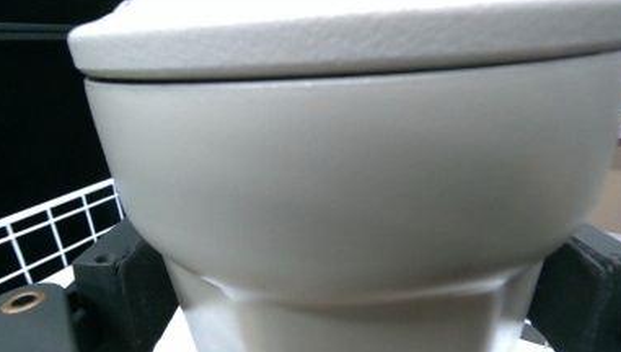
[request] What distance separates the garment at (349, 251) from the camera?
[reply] I don't see any garment in this image.
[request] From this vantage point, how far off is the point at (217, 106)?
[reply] 0.04 m
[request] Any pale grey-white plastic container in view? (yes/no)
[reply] Yes
